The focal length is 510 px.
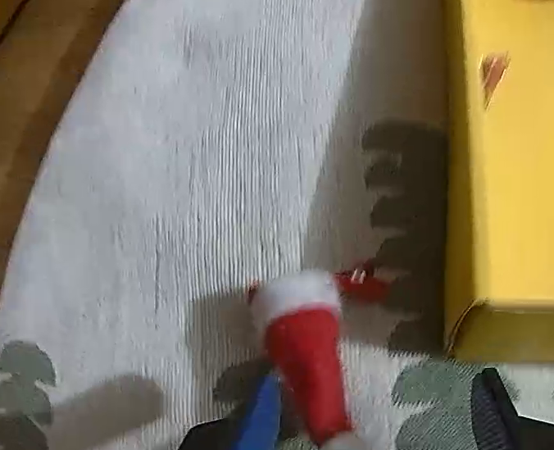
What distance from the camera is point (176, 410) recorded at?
0.568 feet

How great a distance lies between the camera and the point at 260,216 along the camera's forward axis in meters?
0.20

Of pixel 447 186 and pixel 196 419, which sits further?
pixel 447 186

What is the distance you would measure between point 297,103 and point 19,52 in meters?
0.94

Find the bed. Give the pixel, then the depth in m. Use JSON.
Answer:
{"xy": [217, 65], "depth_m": 0.244}

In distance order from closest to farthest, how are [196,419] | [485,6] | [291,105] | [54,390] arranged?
[196,419] < [54,390] < [291,105] < [485,6]

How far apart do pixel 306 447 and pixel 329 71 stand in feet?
0.53

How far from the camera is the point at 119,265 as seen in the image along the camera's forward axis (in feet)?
0.68

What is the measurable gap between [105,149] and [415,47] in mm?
158

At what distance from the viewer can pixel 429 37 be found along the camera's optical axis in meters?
0.23

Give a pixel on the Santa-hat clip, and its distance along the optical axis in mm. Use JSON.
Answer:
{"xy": [311, 360], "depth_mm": 144}

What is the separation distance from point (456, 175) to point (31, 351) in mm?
192

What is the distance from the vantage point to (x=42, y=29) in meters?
0.94

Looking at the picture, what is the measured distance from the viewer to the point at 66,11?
3.119 feet

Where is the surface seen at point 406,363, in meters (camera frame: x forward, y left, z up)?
(0.166, -0.044, -0.048)

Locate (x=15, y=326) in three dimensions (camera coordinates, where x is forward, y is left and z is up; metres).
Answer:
(0.214, 0.126, -0.045)

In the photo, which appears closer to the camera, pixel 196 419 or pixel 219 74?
pixel 196 419

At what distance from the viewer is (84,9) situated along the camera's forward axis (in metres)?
0.95

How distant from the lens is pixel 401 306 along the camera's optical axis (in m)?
0.17
